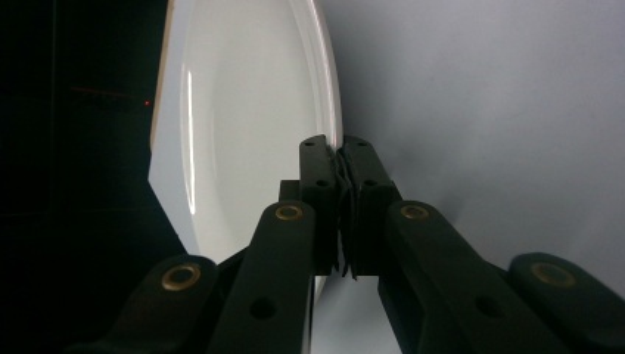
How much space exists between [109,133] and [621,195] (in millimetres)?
1425

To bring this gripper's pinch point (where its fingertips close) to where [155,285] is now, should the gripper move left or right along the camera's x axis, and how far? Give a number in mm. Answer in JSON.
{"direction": "left", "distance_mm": 34}

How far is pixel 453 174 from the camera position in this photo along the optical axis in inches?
4.21

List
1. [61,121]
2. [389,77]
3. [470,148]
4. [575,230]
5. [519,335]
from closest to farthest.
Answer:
[519,335]
[575,230]
[470,148]
[389,77]
[61,121]

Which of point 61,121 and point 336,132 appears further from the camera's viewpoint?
point 61,121

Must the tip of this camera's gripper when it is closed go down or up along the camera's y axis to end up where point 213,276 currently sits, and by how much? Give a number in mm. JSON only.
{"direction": "down", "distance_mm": 24}

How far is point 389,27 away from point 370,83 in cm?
2.2

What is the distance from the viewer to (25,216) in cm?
96.2

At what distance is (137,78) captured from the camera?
53.98 inches

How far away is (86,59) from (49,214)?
0.62 meters

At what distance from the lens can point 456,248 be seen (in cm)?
6.5

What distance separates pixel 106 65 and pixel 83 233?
27.20 inches

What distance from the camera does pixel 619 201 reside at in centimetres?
7.6

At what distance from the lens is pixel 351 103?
14.0cm

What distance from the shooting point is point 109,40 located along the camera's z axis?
124.4cm

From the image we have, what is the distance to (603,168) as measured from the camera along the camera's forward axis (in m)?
0.08

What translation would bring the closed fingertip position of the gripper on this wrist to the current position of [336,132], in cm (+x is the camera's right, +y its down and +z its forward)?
(0.4, -1.2, 1.2)

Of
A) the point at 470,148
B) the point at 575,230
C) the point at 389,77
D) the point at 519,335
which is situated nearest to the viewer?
the point at 519,335

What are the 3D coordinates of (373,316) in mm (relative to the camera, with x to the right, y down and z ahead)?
(28, 63, 145)

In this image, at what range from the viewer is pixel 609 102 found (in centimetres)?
7.7

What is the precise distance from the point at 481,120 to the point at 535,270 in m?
0.05

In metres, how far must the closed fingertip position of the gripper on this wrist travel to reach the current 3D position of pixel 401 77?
0.05

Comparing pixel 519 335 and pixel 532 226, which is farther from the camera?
pixel 532 226

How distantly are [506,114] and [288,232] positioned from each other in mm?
74

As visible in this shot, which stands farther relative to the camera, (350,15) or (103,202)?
(103,202)

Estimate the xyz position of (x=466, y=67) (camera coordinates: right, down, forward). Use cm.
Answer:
(5.0, -3.6, 10.3)

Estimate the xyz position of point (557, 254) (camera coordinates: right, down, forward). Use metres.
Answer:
(0.066, 0.021, 0.085)
